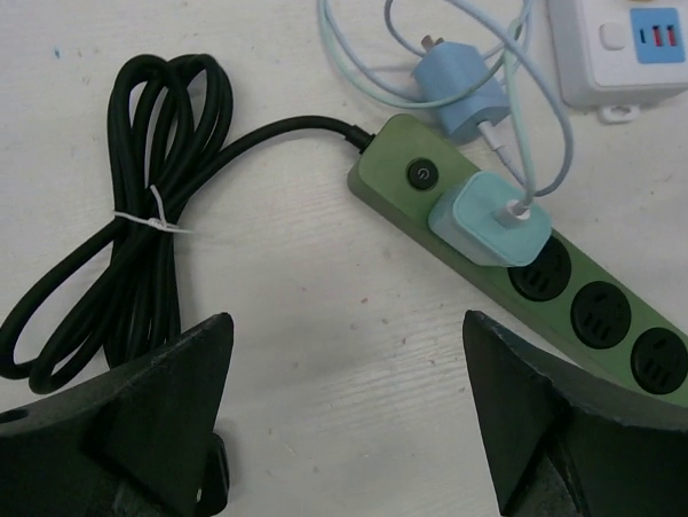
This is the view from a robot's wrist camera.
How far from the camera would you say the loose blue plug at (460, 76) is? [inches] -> I'd estimate 8.8 inches.
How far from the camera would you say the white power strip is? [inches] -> I'd estimate 9.9 inches.
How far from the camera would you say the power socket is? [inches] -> I'd estimate 9.3 inches.
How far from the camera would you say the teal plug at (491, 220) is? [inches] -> I'd estimate 7.2 inches.
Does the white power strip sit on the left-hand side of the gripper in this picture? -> Nope.
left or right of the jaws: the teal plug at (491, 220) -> My answer: right.
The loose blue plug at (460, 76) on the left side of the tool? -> Nope.
